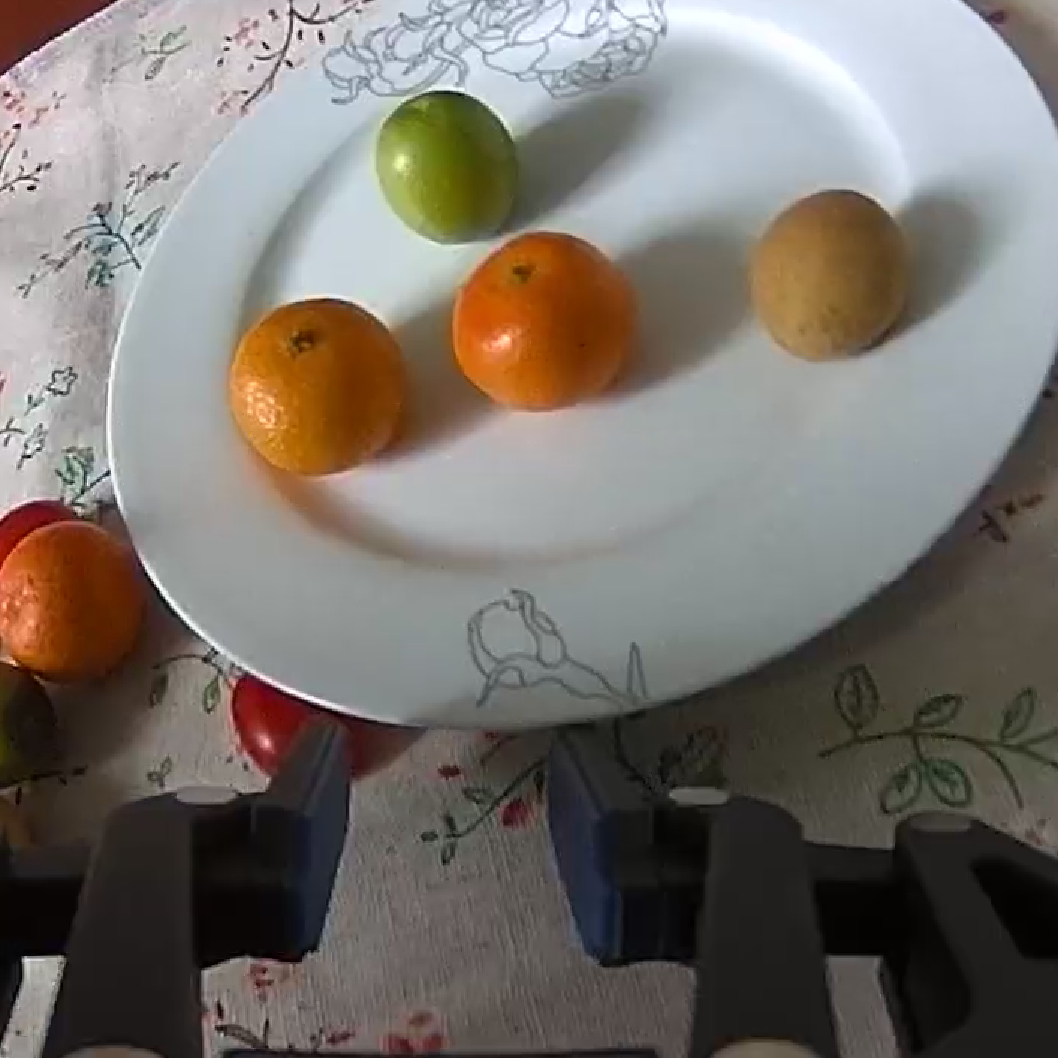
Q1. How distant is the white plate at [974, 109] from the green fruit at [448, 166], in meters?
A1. ~0.107 meters

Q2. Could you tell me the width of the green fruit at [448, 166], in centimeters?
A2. ~3.1 centimeters

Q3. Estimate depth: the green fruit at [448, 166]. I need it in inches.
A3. ~8.6 inches

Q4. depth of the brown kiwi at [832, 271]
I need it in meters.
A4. ~0.173 meters

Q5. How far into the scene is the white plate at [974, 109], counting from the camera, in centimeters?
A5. ~18.9 centimeters

